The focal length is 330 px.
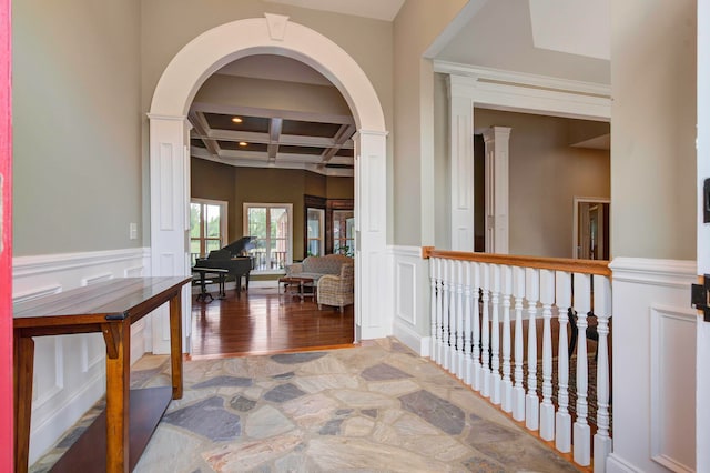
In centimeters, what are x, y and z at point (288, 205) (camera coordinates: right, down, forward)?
(-173, -80, 869)

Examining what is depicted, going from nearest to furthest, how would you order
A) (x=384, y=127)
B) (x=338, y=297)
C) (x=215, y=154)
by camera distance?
1. (x=384, y=127)
2. (x=338, y=297)
3. (x=215, y=154)

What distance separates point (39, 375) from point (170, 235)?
163 centimetres

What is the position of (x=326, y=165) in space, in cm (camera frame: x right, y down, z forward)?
(-78, -194, 914)

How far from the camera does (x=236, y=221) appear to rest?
27.3 ft

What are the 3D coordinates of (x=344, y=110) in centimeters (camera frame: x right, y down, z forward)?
(-15, -176, 463)

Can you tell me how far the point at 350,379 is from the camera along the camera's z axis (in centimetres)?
259

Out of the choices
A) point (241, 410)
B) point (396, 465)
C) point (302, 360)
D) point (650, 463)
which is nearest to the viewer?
point (650, 463)

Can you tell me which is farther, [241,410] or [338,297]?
[338,297]

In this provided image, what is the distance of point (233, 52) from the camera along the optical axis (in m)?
3.22

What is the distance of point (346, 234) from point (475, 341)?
733 cm

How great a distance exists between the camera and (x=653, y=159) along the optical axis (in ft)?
4.27

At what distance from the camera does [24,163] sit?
1.57m

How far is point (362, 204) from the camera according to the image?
355cm

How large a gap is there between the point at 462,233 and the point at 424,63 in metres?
1.85

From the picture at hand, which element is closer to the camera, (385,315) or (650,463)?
(650,463)

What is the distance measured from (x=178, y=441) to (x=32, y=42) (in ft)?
7.11

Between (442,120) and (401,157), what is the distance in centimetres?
72

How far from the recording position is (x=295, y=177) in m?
8.77

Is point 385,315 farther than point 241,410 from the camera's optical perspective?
Yes

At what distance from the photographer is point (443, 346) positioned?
2.80 m

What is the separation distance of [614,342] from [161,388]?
2.70m

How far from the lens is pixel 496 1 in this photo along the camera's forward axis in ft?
9.23
